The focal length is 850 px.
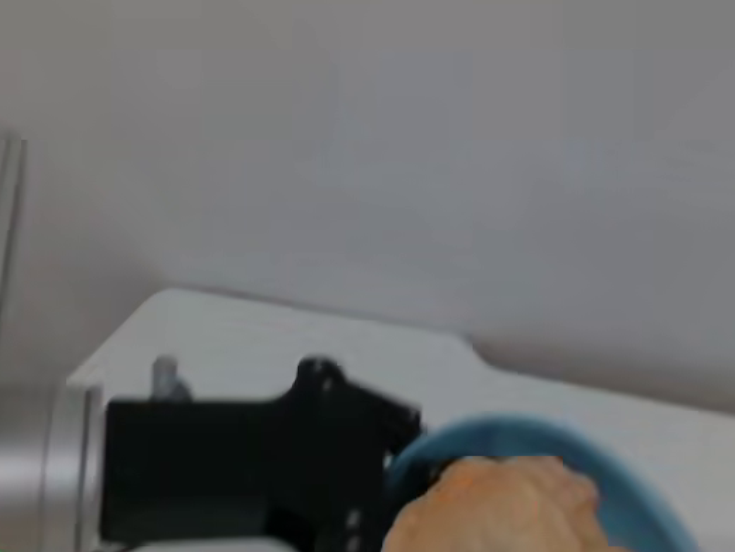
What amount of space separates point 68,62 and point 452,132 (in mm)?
305

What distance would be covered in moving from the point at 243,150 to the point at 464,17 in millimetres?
227

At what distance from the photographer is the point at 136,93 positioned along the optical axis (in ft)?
2.006

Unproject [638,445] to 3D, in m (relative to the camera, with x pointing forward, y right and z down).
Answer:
(0.464, 0.148, 0.093)

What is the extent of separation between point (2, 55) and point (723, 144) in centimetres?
51.9

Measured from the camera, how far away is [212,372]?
70.5 centimetres

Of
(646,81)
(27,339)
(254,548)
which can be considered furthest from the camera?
(27,339)

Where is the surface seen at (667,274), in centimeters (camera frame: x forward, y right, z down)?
(47.2, 16.7, -0.1)

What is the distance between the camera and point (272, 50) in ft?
1.662

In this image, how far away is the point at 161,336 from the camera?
30.88 inches

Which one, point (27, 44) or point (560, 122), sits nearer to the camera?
point (560, 122)

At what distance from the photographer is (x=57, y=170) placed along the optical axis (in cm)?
74.4

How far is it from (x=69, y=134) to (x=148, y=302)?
0.668ft

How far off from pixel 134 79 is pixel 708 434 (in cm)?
43.1

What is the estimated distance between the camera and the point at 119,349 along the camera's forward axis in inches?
31.49

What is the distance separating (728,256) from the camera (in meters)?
0.439

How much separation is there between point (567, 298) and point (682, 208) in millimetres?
116

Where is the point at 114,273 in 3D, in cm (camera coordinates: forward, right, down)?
(84.7, -24.7, -0.2)

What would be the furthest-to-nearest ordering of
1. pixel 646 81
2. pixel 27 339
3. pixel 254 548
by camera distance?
1. pixel 27 339
2. pixel 254 548
3. pixel 646 81

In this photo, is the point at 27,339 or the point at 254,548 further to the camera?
the point at 27,339

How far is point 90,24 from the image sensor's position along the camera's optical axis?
578mm

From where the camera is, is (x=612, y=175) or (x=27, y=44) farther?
(x=27, y=44)

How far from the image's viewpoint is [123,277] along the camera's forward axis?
2.785 feet
